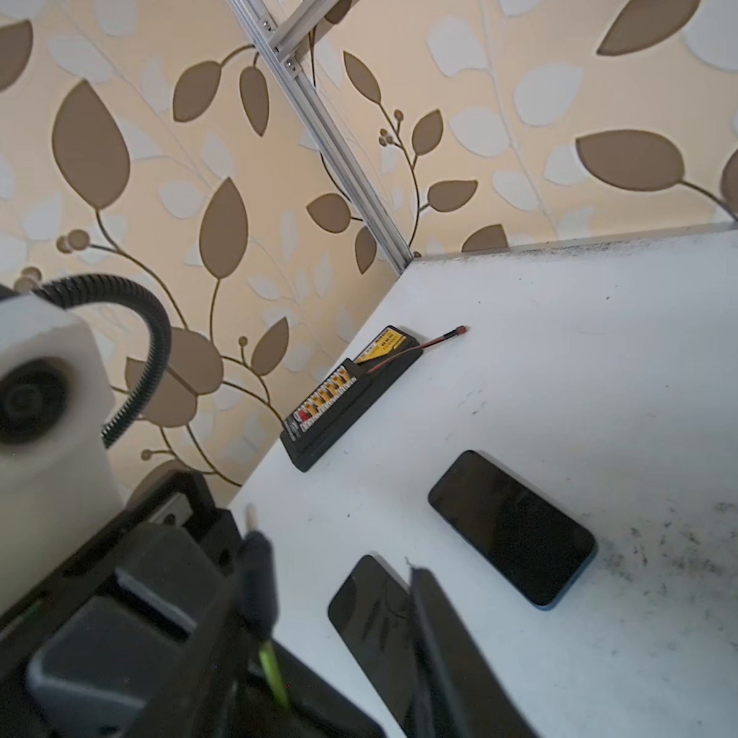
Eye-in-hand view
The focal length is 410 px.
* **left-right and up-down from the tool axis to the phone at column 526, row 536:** 0.177 m right; 0.199 m down
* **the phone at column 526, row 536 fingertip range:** 0.331 m
